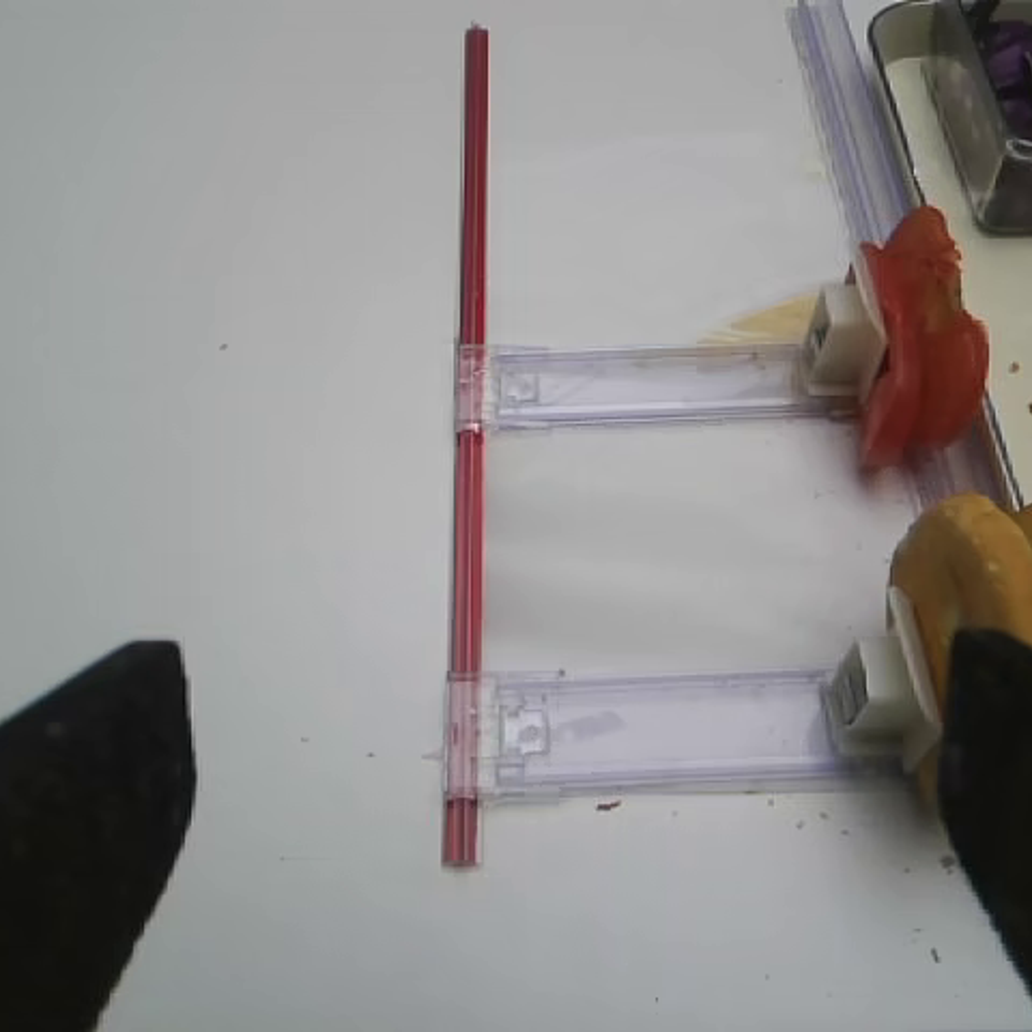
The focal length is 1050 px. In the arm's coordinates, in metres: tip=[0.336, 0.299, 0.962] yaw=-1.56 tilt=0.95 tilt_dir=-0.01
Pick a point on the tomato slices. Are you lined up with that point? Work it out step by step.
Tomato slices: at (919, 355)
Spot straight below the gripper: (546, 973)
Gap right in the picture ≈ 0.126 m
Gap up in the picture ≈ 0.180 m
Picture right, in the arm's axes = (cos(yaw), sin(yaw)) = (cos(-1.56), sin(-1.56)) = (0.011, -1.000)
Picture up, in the arm's axes = (-sin(yaw), cos(yaw)) = (1.000, 0.011)
Move = gap right * picture right + gap up * picture up = 0.126 * (0.011, -1.000) + 0.180 * (1.000, 0.011) = (0.181, -0.124) m
Goal = tip + move = (0.336, 0.299) + (0.181, -0.124) = (0.517, 0.175) m
Length of the move = sqrt(0.181^2 + (-0.124)^2) = 0.219 m
Lined up (within 0.02 m)? 0.219 >= 0.02, so no
